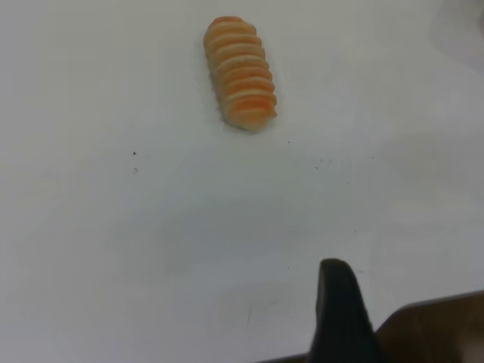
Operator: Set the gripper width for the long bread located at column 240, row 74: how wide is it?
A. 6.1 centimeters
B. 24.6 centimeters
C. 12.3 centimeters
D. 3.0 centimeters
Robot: A
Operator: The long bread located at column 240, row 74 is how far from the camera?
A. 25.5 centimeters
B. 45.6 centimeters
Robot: B
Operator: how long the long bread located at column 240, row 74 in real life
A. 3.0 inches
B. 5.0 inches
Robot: B
